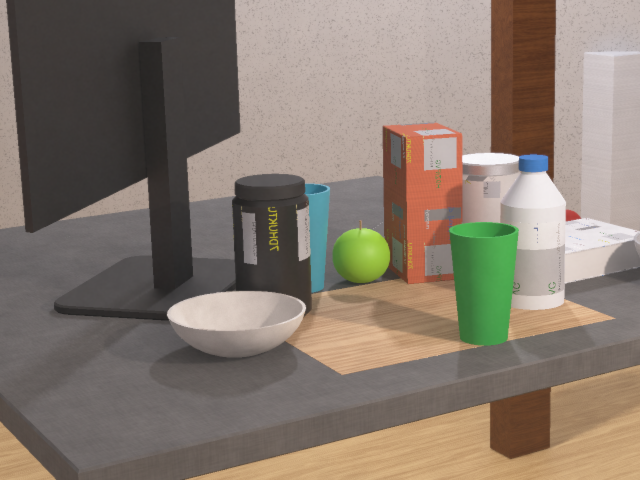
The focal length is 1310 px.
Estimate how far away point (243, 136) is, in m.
4.136
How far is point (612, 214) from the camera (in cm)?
392.6
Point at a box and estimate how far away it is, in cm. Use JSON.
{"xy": [421, 199], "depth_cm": 145.1}
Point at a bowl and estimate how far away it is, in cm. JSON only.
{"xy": [237, 317], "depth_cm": 131.3}
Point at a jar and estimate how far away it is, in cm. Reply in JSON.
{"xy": [272, 236], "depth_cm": 131.3}
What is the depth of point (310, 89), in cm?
406.9
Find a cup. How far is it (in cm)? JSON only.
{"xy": [483, 279], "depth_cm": 123.2}
